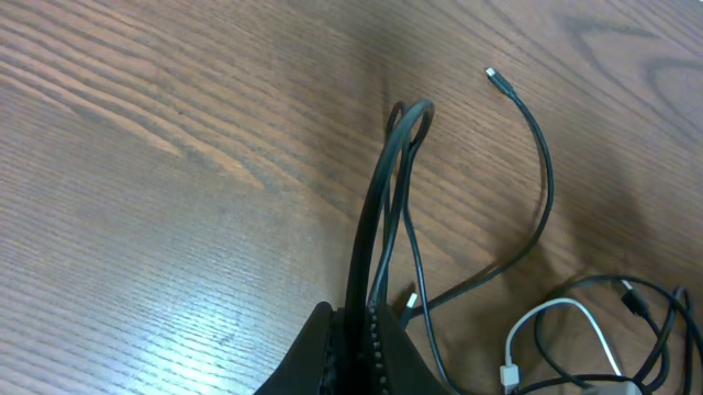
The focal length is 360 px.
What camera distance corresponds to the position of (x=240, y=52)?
0.268 m

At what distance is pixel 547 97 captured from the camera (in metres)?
0.317

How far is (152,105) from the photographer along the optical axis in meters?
0.253

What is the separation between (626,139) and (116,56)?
0.434 meters

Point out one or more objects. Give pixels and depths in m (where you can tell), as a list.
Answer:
- white cable (566,301)
- counter (165,198): 0.249 m

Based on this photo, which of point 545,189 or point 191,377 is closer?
point 191,377

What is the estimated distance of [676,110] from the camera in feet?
1.131

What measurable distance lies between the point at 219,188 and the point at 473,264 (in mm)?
207

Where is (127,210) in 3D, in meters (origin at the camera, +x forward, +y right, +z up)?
(0.244, -0.156, -0.008)

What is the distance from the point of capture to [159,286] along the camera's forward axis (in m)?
0.244

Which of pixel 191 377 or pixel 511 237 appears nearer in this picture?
pixel 191 377

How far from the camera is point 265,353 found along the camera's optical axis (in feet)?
0.833

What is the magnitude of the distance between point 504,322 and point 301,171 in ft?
0.672

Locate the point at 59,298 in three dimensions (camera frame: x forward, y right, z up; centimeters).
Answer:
(23.2, -19.4, -6.6)

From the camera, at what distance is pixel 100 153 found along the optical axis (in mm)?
244

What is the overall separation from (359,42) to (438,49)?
0.224ft

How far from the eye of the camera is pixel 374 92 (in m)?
0.286

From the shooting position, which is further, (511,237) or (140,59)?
(511,237)
